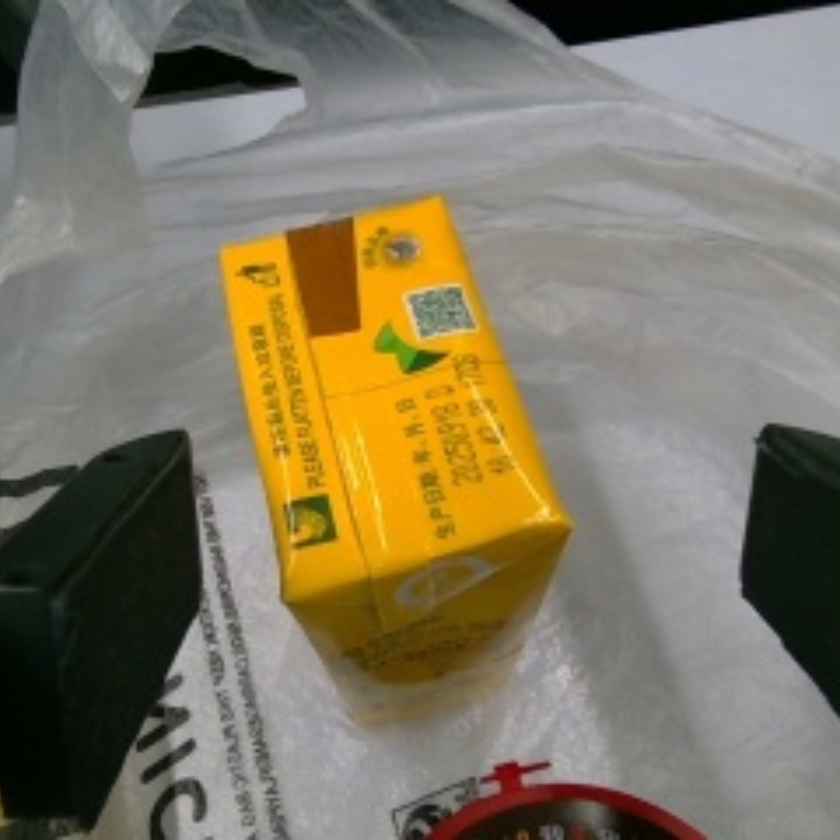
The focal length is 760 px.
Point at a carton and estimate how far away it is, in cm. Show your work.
Location: (397, 435)
Endpoints: (263, 479), (525, 415)
Size in the image = √((525 − 263)² + (479 − 415)²) = 270 px
Actual size ≈ 3.8 cm
Distance from the camera = focal length × actual size / size in the image = 760 × 3.8 / 270 = 10.7 cm
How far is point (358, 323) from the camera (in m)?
0.118
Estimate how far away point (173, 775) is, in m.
0.184
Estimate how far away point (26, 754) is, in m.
0.064
